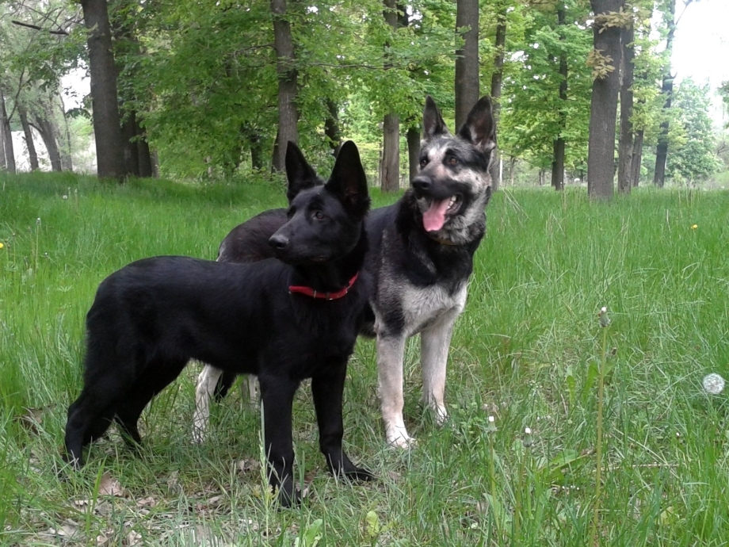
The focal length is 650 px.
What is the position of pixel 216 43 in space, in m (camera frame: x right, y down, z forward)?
(-2.62, -4.08, 11.43)

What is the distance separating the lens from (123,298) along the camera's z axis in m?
3.11

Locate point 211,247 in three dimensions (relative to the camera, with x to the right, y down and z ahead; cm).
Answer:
(-156, -26, 655)

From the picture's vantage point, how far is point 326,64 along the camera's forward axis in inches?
448

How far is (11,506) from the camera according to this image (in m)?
2.47

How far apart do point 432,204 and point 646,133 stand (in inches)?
1496

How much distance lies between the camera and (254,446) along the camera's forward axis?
331cm

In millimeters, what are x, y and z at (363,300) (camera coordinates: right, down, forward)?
(-6, 129, 3139)

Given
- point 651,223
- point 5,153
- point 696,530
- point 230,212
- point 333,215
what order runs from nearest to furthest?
1. point 696,530
2. point 333,215
3. point 651,223
4. point 230,212
5. point 5,153

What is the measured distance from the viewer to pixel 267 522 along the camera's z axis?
6.78ft

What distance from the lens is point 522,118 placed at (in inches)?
1078

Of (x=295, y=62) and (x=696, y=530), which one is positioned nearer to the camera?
(x=696, y=530)

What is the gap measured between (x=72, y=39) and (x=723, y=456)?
13594mm

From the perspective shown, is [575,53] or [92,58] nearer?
[92,58]

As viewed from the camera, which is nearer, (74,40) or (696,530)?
(696,530)

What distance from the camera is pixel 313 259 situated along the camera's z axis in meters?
2.81

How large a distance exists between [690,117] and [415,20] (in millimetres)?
56302

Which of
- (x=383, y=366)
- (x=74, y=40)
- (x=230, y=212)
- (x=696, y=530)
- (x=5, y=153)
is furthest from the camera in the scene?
(x=5, y=153)

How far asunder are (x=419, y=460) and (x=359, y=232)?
1121mm

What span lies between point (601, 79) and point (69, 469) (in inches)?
445

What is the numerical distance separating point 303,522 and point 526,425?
1.34 meters

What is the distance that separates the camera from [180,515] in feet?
7.77

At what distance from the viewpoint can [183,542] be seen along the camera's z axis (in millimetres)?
2174
